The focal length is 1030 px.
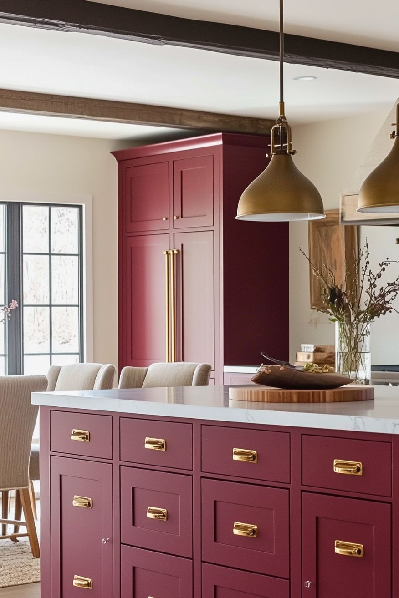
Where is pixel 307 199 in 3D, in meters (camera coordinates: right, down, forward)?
(0.39, -0.36, 3.71)

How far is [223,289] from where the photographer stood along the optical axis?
6846 mm

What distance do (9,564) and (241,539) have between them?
2364 millimetres

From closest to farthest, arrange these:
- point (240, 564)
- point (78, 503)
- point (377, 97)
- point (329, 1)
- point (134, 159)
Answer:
1. point (240, 564)
2. point (78, 503)
3. point (329, 1)
4. point (377, 97)
5. point (134, 159)

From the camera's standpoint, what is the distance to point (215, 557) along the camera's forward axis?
9.95 ft

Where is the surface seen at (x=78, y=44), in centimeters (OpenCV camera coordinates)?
(-59, -123, 502)

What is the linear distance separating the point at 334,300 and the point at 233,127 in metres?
3.53

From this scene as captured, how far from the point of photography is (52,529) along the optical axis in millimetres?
3617

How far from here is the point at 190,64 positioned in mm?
5445

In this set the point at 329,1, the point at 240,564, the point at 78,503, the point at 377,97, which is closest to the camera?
the point at 240,564

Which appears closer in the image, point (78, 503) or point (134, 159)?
point (78, 503)

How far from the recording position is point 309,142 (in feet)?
23.6

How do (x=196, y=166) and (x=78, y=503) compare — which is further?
(x=196, y=166)

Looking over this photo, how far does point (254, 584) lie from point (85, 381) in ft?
8.98

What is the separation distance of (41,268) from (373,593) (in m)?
5.25

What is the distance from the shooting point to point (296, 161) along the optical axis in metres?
7.25

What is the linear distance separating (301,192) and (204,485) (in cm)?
118

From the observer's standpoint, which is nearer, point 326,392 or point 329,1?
point 326,392

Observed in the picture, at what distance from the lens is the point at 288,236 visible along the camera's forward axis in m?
7.25

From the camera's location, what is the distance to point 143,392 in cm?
370

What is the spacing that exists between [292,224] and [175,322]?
1.06m

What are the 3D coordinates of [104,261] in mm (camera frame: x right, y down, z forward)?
(-706, -280, 7717)

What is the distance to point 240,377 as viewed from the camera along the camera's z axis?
6.65 meters
